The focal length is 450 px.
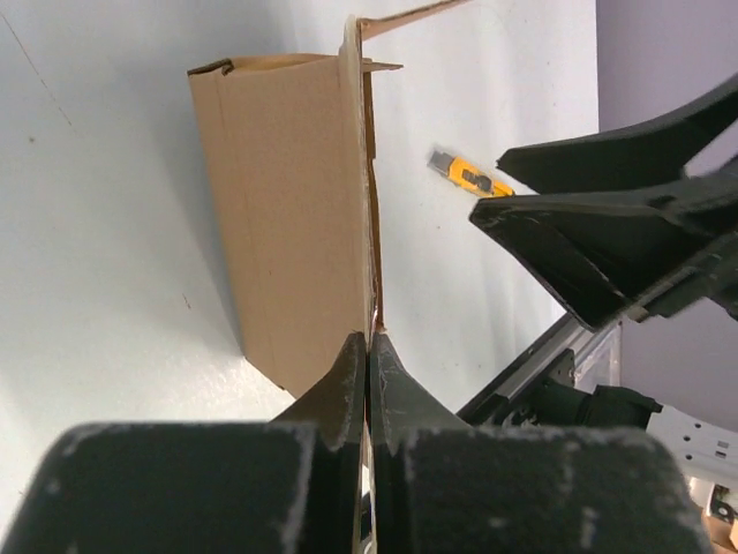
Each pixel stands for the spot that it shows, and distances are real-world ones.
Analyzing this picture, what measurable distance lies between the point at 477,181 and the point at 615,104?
1.297ft

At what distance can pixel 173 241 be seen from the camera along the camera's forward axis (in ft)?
0.88

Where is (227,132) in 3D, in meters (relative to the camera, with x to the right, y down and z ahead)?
(-0.074, -0.078, 0.230)

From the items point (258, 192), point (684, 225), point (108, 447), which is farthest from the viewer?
point (258, 192)

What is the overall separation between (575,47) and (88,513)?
2.269ft

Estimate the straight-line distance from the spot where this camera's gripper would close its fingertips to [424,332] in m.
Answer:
0.29

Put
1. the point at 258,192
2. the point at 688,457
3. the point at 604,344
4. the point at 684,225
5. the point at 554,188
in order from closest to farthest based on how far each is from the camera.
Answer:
1. the point at 684,225
2. the point at 258,192
3. the point at 554,188
4. the point at 688,457
5. the point at 604,344

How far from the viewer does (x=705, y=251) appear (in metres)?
0.17

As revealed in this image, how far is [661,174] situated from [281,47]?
236 millimetres

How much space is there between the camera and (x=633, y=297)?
196mm

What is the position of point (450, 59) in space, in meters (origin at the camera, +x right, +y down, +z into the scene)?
(0.070, -0.204, 0.408)

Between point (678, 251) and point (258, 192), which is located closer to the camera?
point (678, 251)

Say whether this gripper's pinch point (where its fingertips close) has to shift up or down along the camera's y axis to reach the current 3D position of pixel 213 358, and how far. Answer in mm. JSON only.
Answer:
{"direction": "down", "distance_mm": 30}

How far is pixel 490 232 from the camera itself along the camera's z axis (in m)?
0.21

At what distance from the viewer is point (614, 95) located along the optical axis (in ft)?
2.24

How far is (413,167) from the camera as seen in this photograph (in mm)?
392

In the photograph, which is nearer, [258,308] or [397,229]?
[258,308]

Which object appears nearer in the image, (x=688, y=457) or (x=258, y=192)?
(x=258, y=192)

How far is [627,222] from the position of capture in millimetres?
183

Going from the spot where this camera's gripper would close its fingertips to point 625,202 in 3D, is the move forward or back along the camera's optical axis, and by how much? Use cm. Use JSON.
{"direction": "forward", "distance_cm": 3.0}

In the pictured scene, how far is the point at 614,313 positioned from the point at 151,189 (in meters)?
0.25

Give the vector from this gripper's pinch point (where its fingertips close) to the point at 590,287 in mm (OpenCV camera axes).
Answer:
(100, -16, 53)

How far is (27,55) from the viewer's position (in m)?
0.21

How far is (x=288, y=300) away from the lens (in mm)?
238

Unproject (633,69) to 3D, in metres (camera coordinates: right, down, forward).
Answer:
(0.380, -0.313, 0.653)

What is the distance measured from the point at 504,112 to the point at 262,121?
0.36 metres

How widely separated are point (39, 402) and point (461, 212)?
1.196 ft
